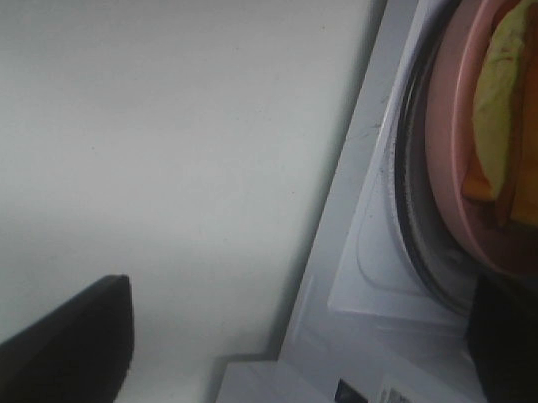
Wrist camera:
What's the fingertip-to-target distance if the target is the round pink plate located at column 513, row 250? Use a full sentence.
Right now, the round pink plate located at column 513, row 250 is 25.3 centimetres from the gripper tips.
